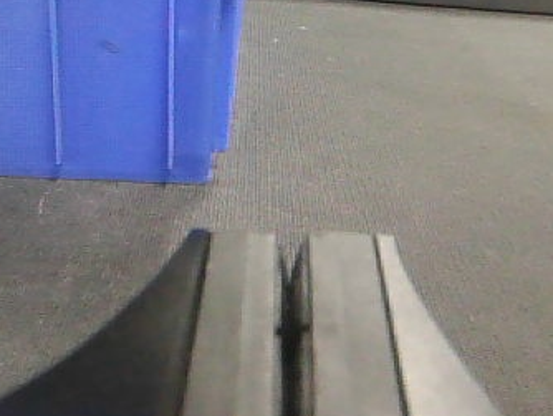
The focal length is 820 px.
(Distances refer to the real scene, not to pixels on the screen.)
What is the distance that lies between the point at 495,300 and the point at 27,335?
22.6cm

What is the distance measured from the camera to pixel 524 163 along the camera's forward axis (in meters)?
0.60

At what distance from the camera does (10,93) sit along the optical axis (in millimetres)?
466

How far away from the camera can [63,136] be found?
1.605ft

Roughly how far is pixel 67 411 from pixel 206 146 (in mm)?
429

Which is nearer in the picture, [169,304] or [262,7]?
[169,304]

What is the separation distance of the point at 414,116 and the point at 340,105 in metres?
0.06

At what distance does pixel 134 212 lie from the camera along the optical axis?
47.1 centimetres

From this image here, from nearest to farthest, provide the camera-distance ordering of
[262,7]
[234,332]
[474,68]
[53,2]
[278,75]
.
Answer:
1. [234,332]
2. [53,2]
3. [278,75]
4. [474,68]
5. [262,7]

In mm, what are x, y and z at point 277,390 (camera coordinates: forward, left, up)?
(85, 0, -18)

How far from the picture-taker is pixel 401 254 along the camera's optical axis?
18.00 inches

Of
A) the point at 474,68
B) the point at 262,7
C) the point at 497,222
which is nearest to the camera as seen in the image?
the point at 497,222

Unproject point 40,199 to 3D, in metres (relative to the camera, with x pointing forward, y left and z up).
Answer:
(0.474, 0.136, 0.005)

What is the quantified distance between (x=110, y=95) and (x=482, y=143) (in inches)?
11.63

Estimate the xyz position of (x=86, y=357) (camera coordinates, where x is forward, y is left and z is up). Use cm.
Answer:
(8.6, 1.9, -1.5)

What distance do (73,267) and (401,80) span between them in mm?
426

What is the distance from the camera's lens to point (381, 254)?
110 millimetres

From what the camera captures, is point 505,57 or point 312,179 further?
point 505,57

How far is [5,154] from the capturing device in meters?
0.49

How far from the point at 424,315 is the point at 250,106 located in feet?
1.84

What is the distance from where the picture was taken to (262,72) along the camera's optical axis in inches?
28.80

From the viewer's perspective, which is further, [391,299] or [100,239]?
[100,239]

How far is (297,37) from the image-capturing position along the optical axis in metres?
0.85
